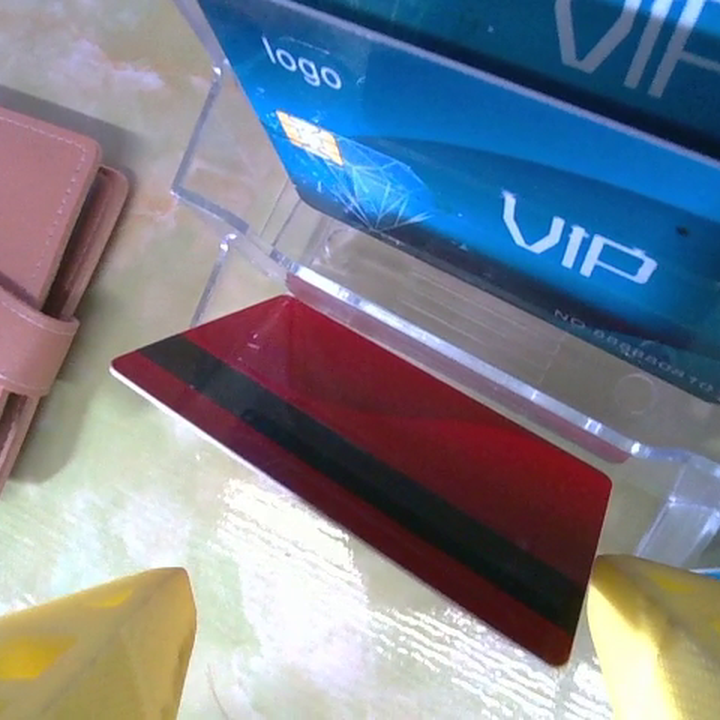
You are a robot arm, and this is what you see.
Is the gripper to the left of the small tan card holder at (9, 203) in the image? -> no
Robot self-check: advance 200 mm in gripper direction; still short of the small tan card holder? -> no
